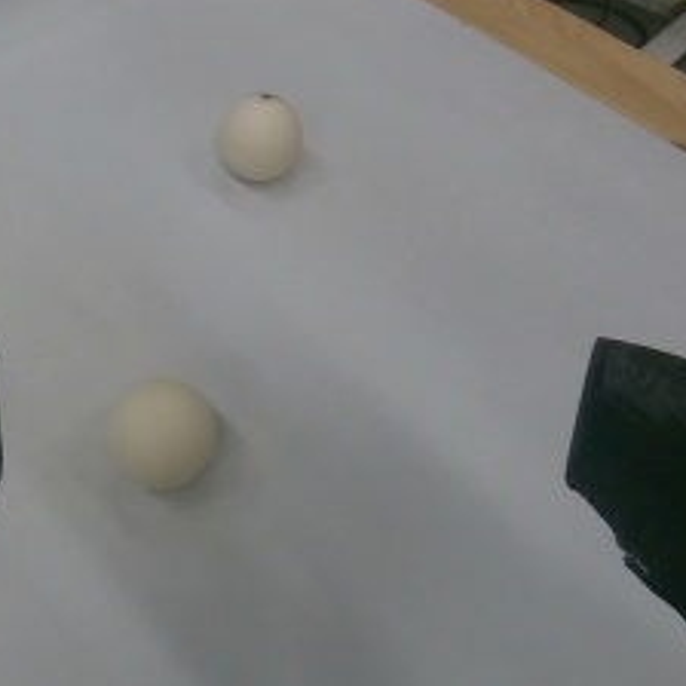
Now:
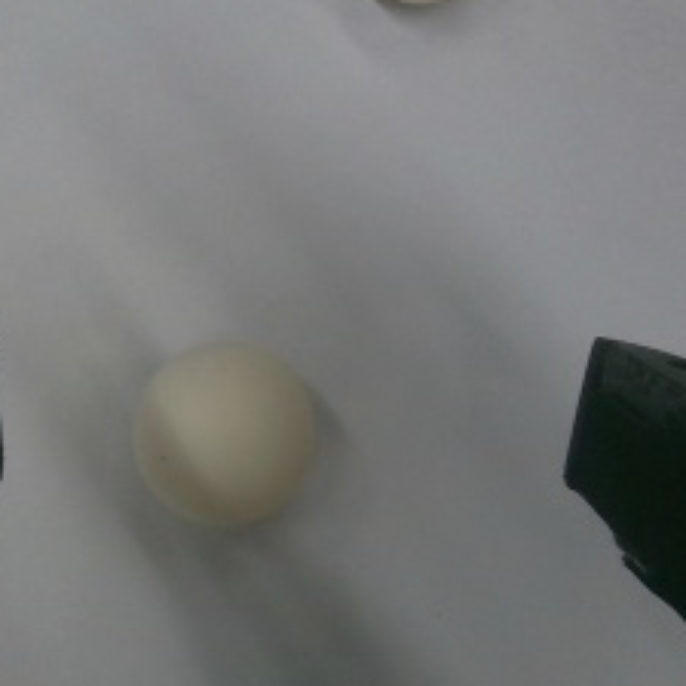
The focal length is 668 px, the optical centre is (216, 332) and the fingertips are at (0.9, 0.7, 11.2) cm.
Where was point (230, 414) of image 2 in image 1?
[172, 420]
